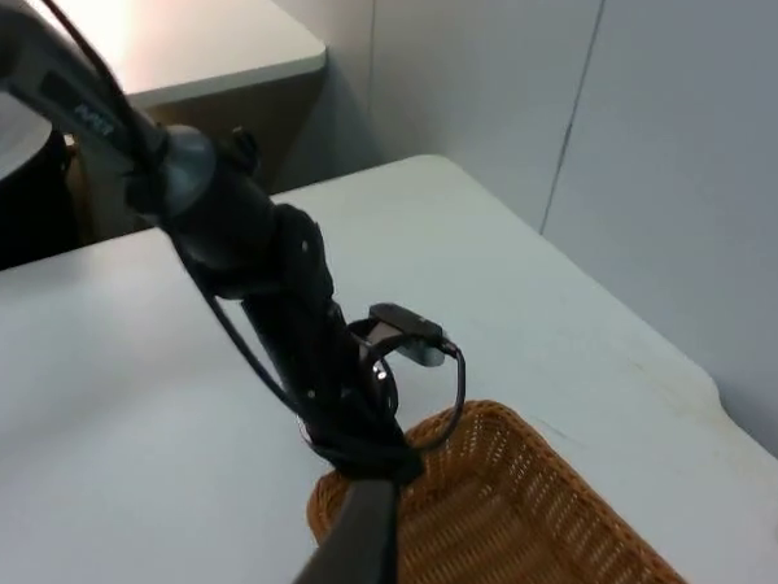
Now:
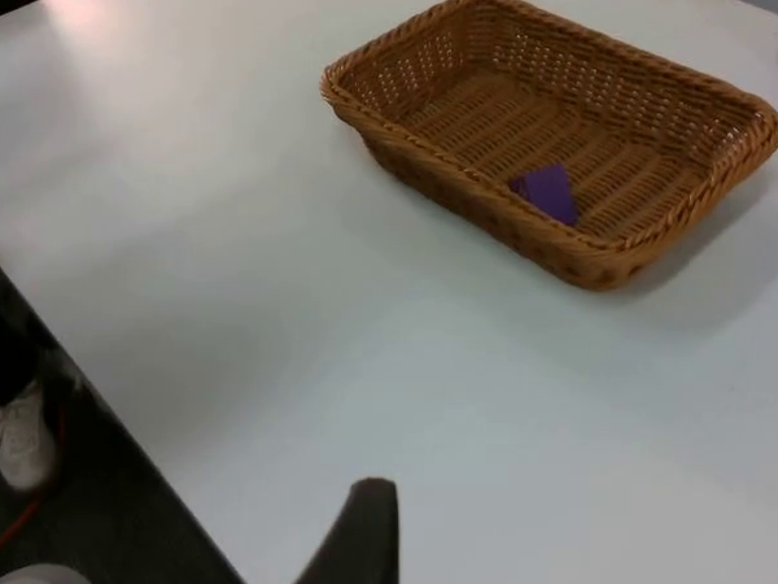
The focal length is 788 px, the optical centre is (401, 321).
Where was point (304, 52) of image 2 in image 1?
hidden
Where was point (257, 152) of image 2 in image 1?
[238, 529]
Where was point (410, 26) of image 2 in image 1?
[416, 434]
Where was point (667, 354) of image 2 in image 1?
out of view
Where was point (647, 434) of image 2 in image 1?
out of view
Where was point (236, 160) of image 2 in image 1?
[215, 535]
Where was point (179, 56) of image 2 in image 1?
[186, 371]
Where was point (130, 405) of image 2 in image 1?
out of view
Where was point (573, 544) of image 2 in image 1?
out of view
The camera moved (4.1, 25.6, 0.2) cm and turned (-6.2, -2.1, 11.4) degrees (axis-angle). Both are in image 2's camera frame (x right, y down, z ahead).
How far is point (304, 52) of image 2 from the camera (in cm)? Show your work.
Same point in image 1: hidden, so can't triangulate
Estimated depth ≈ 75.2 cm
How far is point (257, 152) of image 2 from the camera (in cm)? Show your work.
Same point in image 1: (238, 529)
Lens distortion: small
Without the rotation = (238, 529) rotated by (6.2, 2.1, -11.4) degrees = (306, 464)
Parallax in y = 464 - 152 = 312 px
Pixels from centre = 464 - 321 = 143 px
Depth = (focal length · move down - pixels from centre · move ahead) / parallax = (788 · 25.6 - 143 · 0.2) / 312 = (20172.8 - 28.6) / 312 = 20144.2 / 312 = 64.6 cm
